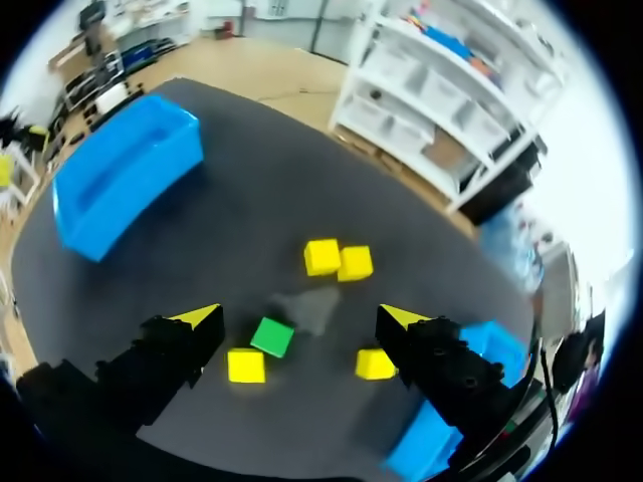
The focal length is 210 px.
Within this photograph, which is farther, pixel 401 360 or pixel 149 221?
pixel 149 221

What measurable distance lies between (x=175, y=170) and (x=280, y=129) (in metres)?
0.18

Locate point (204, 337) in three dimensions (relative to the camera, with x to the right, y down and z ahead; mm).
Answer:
(-45, 45, 76)

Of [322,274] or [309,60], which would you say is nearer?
[322,274]

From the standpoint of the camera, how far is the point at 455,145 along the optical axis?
1.13 m

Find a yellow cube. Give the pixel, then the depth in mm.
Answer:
[245, 366], 154 mm

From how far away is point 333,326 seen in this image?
21.3cm

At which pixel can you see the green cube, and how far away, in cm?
(272, 336), 17.1 cm

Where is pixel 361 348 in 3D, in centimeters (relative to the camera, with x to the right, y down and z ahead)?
(5.7, 12.7, 20.6)

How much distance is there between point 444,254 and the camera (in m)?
0.28

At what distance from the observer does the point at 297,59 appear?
6.876ft

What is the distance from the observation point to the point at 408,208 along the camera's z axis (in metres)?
0.30

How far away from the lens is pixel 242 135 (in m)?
0.30

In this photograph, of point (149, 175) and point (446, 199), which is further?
point (446, 199)

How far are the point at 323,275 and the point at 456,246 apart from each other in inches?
9.60

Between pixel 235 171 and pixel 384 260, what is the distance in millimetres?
231

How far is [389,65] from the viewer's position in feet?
2.96

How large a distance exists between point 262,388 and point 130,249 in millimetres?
224

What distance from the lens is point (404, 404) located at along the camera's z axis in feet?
0.59
